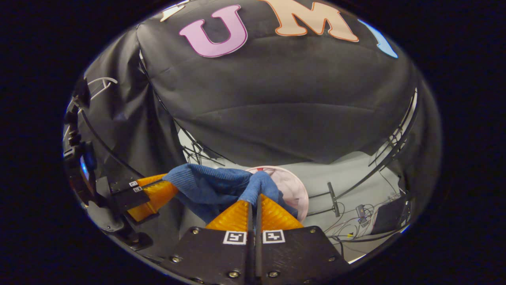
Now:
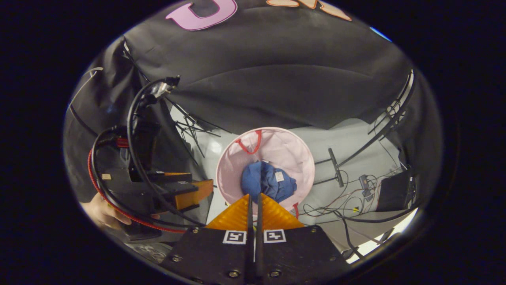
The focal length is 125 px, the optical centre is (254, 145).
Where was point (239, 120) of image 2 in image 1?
[243, 152]
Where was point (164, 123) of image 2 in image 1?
[171, 145]
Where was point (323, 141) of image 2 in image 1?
[323, 175]
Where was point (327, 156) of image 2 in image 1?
[326, 190]
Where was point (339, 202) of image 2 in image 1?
[334, 230]
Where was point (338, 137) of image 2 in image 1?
[339, 171]
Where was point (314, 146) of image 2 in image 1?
[313, 181]
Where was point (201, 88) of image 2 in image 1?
[210, 120]
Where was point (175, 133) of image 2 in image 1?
[181, 157]
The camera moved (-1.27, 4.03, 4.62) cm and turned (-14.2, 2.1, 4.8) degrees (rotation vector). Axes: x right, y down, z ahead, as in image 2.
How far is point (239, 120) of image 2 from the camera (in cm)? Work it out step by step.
Match in image 1: (243, 152)
Lens distortion: small
With the camera's turn undone = (243, 152) rotated by (14.2, -2.1, -4.8) degrees = (237, 122)
Parallax in x = 237 - 239 = -2 px, too small to triangulate
Depth by eye ≈ 89.4 cm
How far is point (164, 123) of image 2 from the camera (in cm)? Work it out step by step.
Match in image 1: (171, 145)
Lens distortion: too large to triangulate
Depth by eye ≈ 65.9 cm
